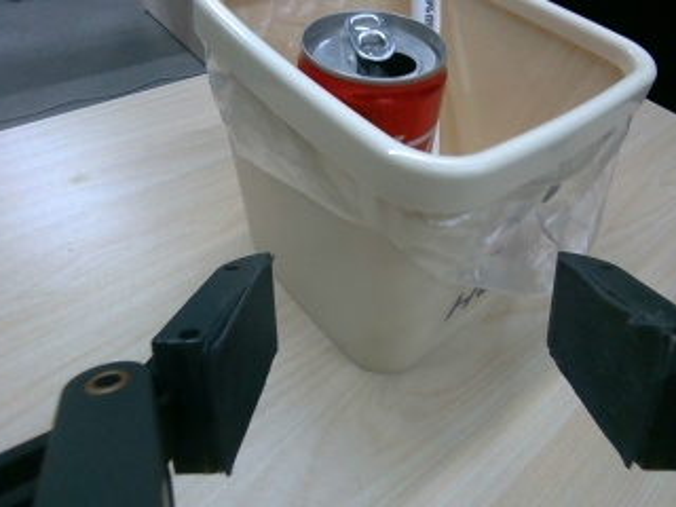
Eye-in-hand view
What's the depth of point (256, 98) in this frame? About 178 millimeters
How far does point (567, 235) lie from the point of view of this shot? About 192 millimeters
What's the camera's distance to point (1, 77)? About 1569 millimeters
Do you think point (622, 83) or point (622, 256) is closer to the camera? Point (622, 83)
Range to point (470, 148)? About 298 millimeters
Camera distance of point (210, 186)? About 339 millimeters
